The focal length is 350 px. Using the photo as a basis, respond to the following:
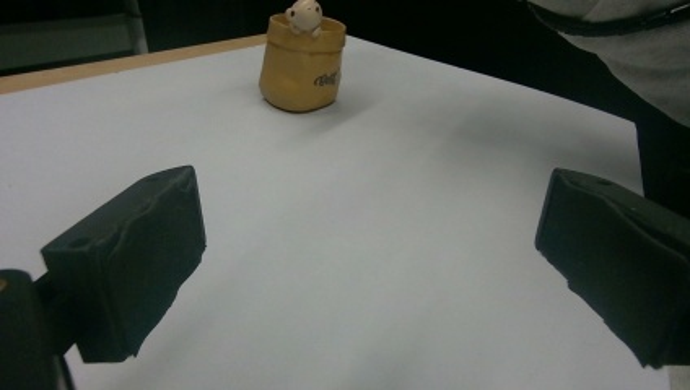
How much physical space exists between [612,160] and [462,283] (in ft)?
0.933

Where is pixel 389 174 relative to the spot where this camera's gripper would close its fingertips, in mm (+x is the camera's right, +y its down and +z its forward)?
(31, -12, 180)

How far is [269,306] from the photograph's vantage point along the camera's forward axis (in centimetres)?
17.4

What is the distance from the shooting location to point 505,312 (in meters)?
0.190

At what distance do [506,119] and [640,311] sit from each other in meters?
0.398

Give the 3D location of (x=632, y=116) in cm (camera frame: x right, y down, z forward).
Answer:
(41.2, -11.4, 50.3)

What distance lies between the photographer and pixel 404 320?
178 millimetres

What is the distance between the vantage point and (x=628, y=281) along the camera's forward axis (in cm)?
6.8

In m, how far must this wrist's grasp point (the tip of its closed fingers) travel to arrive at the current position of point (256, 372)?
0.098

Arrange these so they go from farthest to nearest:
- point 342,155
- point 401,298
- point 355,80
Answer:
point 355,80, point 342,155, point 401,298

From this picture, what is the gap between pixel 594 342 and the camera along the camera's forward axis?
0.182m

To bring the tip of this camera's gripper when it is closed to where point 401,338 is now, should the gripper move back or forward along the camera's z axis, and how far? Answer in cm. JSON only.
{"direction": "forward", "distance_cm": 6.1}

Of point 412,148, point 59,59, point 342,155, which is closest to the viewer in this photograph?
point 342,155

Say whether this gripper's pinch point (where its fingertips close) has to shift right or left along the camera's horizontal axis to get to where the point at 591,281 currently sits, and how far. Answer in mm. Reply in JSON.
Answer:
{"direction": "right", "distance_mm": 49}

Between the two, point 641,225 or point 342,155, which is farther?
point 342,155

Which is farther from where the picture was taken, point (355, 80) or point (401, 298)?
point (355, 80)

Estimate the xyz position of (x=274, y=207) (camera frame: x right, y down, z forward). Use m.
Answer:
(-0.047, 0.008, 0.236)

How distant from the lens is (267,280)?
18.7 centimetres

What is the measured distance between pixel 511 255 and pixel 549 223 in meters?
0.155

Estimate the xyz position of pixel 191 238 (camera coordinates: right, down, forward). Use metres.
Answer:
(-0.033, 0.009, 0.076)

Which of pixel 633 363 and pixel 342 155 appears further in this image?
pixel 342 155

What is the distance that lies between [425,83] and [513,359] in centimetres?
40.1

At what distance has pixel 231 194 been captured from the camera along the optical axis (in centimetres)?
24.1

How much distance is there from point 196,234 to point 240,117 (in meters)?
0.277

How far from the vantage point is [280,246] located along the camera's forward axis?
0.681 feet

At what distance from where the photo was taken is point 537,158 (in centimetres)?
34.7

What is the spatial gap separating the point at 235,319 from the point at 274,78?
0.804 feet
